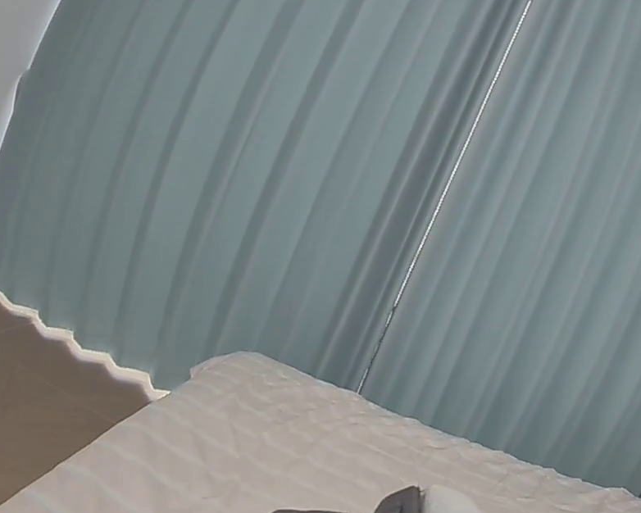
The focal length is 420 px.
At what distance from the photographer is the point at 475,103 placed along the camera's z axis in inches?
50.24

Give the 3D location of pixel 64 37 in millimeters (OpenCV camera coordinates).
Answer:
(-1044, -848, 1504)

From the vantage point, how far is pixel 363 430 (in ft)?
3.081

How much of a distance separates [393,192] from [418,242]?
17.9 cm

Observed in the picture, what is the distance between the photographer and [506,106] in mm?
1264

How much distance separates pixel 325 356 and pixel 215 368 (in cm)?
47.4

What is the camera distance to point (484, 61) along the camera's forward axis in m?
1.258

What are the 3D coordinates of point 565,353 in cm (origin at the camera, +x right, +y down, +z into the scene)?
(84.3, 34.2, 128.8)

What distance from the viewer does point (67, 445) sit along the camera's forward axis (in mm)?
1100

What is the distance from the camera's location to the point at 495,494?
808 mm

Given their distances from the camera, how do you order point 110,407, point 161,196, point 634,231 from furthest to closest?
1. point 161,196
2. point 110,407
3. point 634,231

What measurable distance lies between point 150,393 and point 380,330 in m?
0.903

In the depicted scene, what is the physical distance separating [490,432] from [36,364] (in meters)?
1.637

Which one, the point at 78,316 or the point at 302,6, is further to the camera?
the point at 78,316

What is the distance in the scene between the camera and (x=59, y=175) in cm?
157.7

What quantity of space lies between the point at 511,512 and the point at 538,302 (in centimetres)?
75.6

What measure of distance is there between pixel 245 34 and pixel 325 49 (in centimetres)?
29.6

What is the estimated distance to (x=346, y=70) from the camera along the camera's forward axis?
1.361 m

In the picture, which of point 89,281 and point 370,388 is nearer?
point 370,388

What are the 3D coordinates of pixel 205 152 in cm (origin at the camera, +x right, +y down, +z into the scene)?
(-40.5, -35.8, 147.4)

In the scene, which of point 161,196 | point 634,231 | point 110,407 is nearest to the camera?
point 634,231

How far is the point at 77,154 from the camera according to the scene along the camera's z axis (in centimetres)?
155.6

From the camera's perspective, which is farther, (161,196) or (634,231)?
(161,196)
